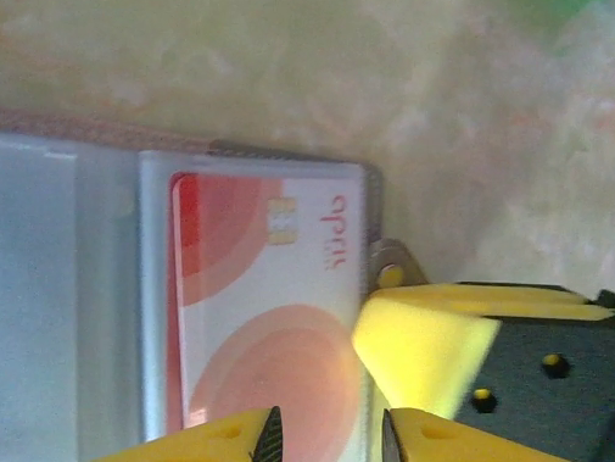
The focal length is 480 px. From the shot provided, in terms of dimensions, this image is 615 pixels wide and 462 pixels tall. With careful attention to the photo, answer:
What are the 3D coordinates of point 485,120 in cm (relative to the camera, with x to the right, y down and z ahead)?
(7.0, -4.4, 18.7)

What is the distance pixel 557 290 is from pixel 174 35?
5.09 inches

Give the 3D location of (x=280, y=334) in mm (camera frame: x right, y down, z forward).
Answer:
(-7, 26, 119)

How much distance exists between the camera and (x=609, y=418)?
0.102 meters

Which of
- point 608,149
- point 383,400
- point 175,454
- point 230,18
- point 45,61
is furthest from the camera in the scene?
point 608,149

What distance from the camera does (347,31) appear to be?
142 mm

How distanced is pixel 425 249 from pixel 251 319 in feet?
0.259

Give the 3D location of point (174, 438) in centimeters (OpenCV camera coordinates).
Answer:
(-2.1, 3.3, 7.5)

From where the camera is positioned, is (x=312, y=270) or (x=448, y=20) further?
(x=448, y=20)

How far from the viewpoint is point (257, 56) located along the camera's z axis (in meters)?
0.123

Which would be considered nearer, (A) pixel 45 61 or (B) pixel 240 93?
(A) pixel 45 61

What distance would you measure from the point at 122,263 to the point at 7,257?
0.76 inches

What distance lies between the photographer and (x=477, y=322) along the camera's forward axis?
0.105 metres

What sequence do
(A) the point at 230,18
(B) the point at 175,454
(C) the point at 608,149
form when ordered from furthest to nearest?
(C) the point at 608,149
(A) the point at 230,18
(B) the point at 175,454

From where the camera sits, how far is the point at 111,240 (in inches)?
3.71

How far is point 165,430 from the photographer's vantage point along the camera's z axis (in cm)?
10.1

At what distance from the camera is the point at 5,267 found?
84 mm

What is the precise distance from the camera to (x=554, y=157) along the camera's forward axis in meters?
0.225

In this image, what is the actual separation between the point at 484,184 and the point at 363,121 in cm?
6.9

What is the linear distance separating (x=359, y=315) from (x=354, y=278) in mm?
11

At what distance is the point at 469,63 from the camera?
179 mm

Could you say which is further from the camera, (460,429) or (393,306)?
(393,306)

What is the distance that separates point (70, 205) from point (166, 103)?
3.3 cm
